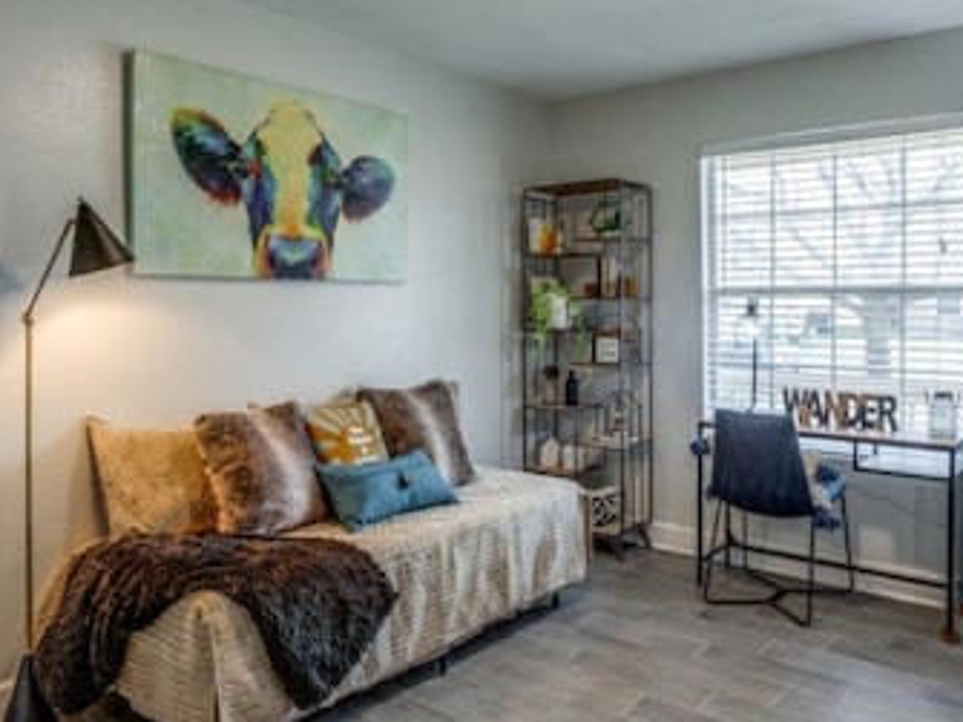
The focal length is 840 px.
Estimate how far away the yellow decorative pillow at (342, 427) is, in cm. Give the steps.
Opposite edges: (312, 443), (380, 424)
Real span ≈ 28.0 cm
Apparent span = √((380 − 312)² + (443 − 424)²) = 71 px
Depth = focal length × real span / apparent span = 840 × 28.0 / 71 = 331.3 cm
